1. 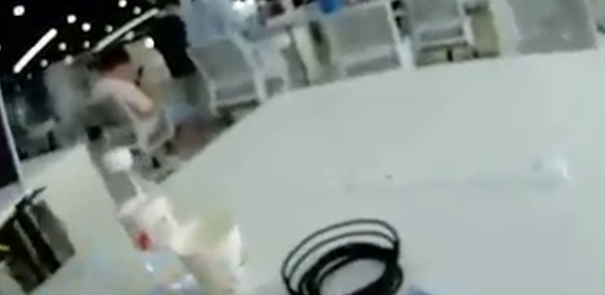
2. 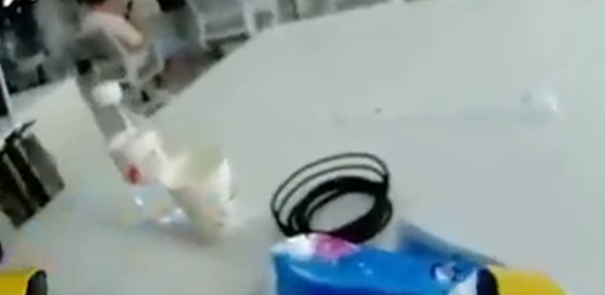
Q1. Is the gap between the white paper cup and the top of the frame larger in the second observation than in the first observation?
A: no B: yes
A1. A

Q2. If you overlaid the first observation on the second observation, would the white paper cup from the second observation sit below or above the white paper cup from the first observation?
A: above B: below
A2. A

